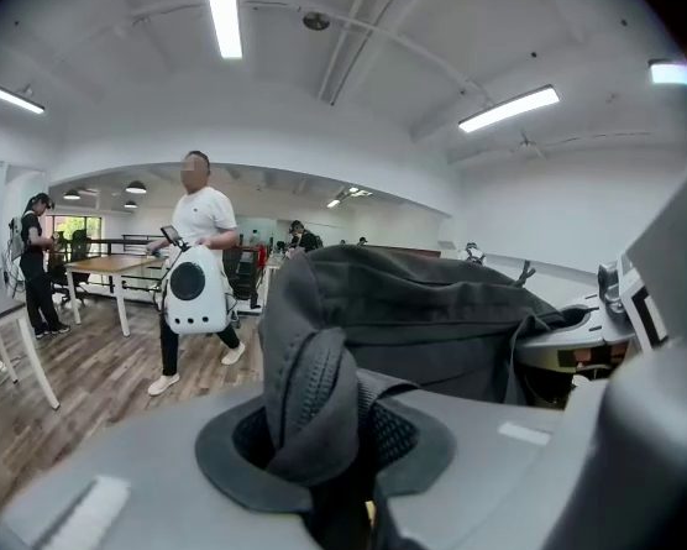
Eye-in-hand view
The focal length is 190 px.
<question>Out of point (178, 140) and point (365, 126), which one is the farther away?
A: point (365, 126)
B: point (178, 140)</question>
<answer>A: point (365, 126)</answer>
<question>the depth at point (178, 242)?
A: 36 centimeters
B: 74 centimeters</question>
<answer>B: 74 centimeters</answer>
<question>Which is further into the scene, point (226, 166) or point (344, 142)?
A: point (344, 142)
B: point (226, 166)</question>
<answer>A: point (344, 142)</answer>
